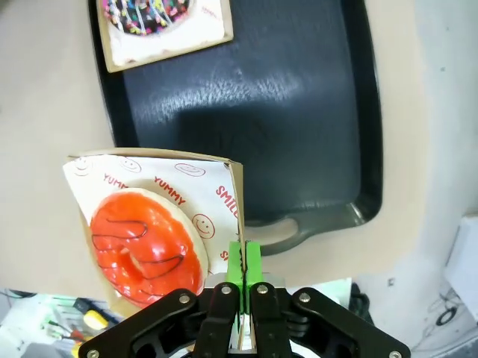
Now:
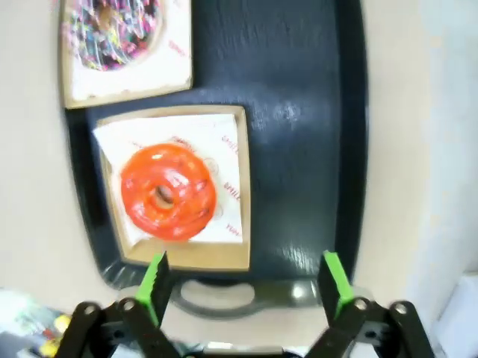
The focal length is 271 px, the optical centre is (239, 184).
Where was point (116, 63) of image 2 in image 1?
[159, 26]
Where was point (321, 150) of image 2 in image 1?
[339, 85]
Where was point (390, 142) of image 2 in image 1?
[391, 75]
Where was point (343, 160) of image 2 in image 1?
[358, 92]
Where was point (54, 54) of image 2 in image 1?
[77, 33]
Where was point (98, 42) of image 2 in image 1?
[141, 9]
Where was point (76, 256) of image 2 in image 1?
hidden
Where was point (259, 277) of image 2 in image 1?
[300, 208]
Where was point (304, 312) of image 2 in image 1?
[341, 238]
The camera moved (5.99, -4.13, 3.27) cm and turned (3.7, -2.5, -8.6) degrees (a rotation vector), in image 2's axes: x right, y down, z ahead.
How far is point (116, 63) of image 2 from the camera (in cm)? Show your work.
Match in image 1: (159, 26)
Lens distortion: too large to triangulate
Estimated depth ~ 19.5 cm
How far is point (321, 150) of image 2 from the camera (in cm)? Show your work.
Match in image 1: (339, 85)
Lens distortion: too large to triangulate
Estimated depth ~ 23.6 cm
